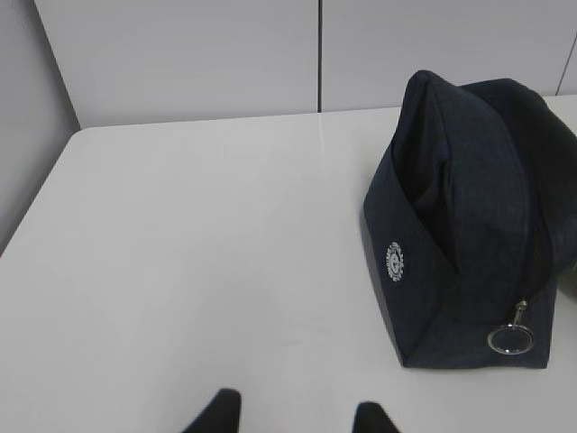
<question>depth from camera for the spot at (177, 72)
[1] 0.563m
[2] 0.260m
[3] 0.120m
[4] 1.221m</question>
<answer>1</answer>
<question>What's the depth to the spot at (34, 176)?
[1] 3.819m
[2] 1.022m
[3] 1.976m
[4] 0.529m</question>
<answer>4</answer>
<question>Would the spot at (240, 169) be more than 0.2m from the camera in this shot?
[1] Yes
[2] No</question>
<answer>1</answer>
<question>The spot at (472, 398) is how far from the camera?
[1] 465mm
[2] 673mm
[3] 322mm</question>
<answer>3</answer>
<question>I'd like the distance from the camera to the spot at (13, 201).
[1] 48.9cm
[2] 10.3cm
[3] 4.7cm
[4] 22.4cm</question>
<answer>1</answer>
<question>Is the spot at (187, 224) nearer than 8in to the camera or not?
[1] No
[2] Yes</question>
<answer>1</answer>
